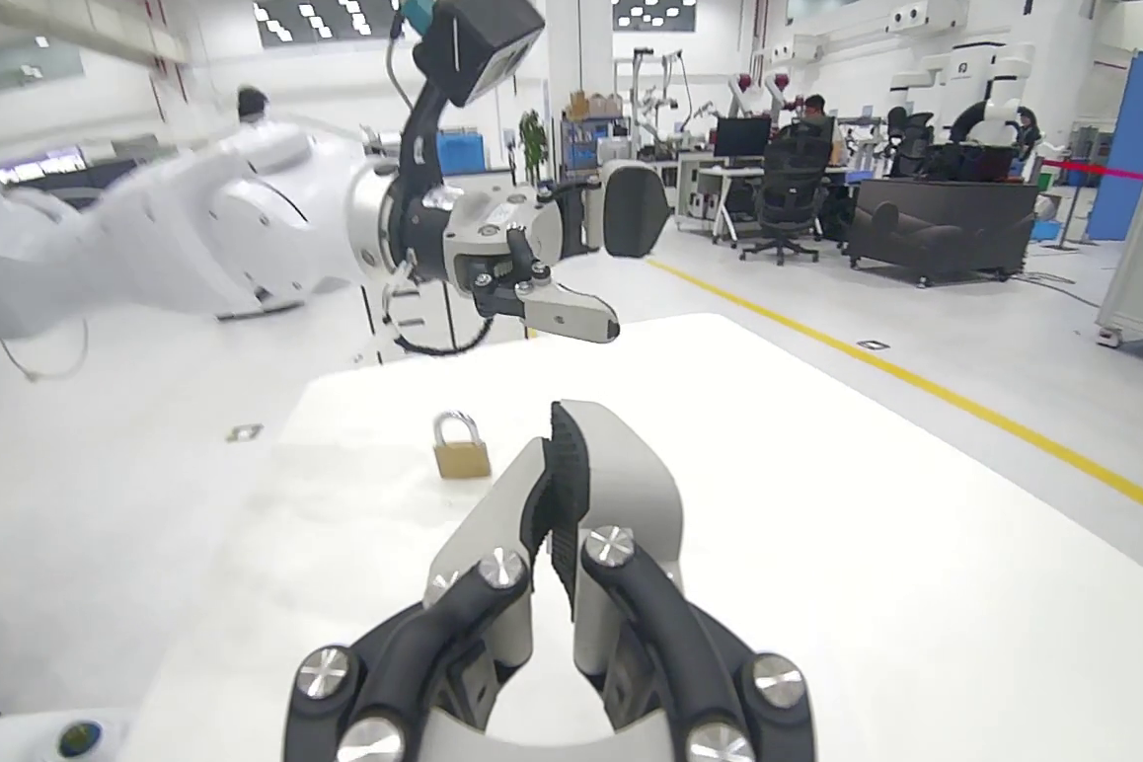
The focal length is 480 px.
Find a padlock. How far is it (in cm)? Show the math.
Location: (464, 456)
Edge pixels: (433, 446), (484, 443)
Apparent size = sqrt((484 - 433)^2 + (446 - 443)^2) = 51 px
True size ≈ 4.4 cm
Depth = focal length * true size / apparent size = 480 * 4.4 / 51 = 41.4 cm
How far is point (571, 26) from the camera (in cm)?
458.8
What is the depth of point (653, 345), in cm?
63.8
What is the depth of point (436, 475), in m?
0.420
